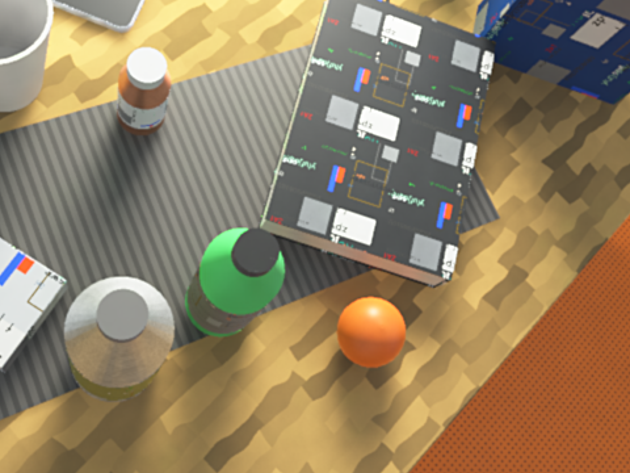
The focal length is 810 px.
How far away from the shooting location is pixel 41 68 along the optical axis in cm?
64.3

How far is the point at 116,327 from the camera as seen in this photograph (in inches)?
18.62

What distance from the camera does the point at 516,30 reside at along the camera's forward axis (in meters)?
0.763

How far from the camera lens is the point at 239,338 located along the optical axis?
679 millimetres

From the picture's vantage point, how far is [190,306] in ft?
2.119

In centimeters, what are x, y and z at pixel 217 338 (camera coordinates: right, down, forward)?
(-8.1, 8.4, 67.5)

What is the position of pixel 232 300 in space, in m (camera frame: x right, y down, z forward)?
(-0.056, 0.043, 0.558)

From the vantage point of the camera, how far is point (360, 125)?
72.1 centimetres

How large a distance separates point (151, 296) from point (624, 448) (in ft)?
4.439

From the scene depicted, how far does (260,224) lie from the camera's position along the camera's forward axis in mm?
708

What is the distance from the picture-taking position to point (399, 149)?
724 mm
